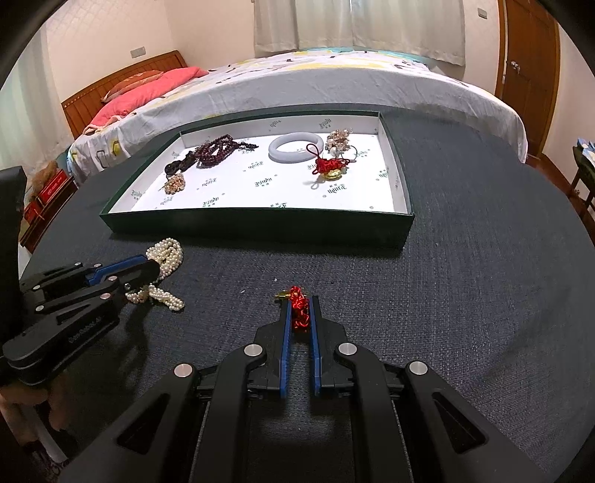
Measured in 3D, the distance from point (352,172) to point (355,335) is 168 mm.
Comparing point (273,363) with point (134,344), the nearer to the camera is point (273,363).
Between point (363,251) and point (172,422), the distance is 155 mm.
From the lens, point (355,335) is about 127 mm away.
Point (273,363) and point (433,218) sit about 179 mm from each other.
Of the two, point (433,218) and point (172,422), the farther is point (433,218).
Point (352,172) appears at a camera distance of 227 mm.
